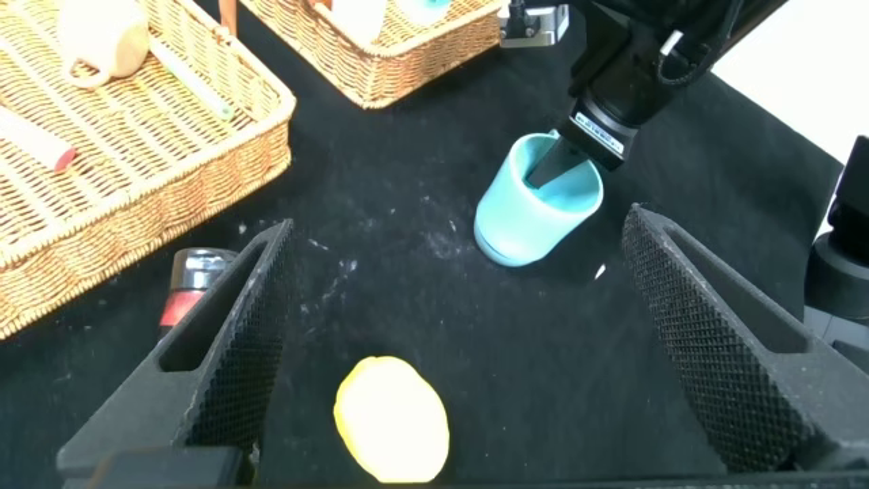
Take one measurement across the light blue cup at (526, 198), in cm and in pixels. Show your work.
True size ≈ 6.9 cm
Edge pixels: (497, 175), (568, 233)
Size in the image = √((568 - 497)² + (233 - 175)²) = 92 px
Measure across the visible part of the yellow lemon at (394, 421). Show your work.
True size ≈ 6.0 cm
Edge pixels: (355, 461), (431, 385)
Size in the image = √((431 - 355)² + (461 - 385)²) = 107 px
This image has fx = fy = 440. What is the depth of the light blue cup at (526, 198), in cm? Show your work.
Depth = focal length × true size / size in the image = 440 × 6.9 / 92 = 33.0 cm
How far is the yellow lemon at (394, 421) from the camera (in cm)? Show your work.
Depth = focal length × true size / size in the image = 440 × 6.0 / 107 = 24.7 cm
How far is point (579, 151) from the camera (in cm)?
31.5
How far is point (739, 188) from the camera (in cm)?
54.3
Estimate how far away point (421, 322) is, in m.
0.343
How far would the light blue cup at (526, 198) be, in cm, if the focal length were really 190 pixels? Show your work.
Depth = focal length × true size / size in the image = 190 × 6.9 / 92 = 14.2 cm
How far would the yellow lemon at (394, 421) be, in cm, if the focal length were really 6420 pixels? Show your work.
Depth = focal length × true size / size in the image = 6420 × 6.0 / 107 = 360.0 cm
